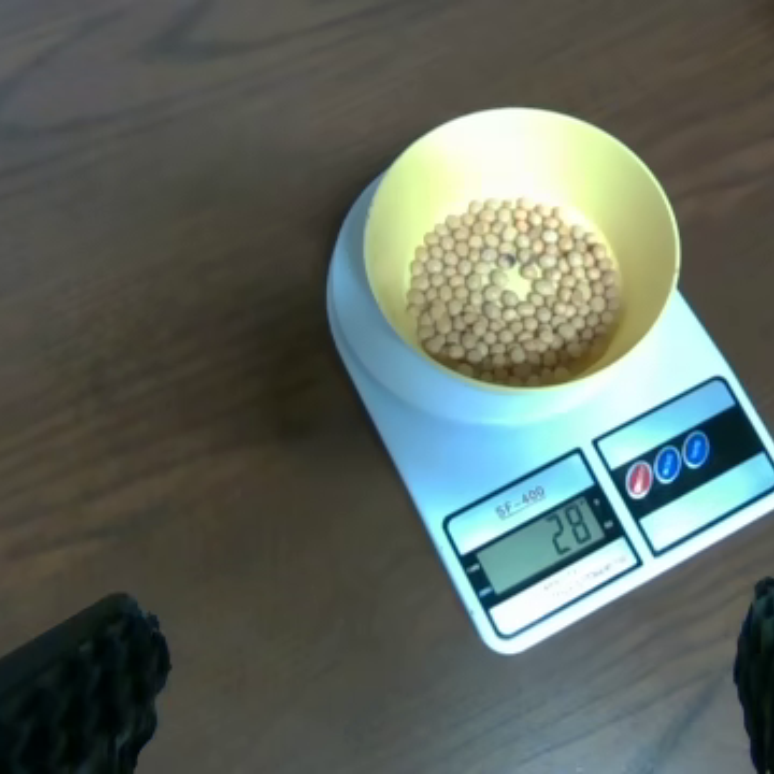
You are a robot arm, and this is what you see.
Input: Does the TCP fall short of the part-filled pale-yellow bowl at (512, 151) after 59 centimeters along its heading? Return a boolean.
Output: False
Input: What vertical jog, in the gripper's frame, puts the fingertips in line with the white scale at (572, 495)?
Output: The gripper should go 9.8 centimeters down.
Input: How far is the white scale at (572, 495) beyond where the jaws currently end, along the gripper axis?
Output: Close to 17.5 centimeters.
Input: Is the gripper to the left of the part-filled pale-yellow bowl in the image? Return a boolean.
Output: True
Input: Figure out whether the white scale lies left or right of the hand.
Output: Going by the photo, right.
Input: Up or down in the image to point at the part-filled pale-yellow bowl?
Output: Up from the camera's view.
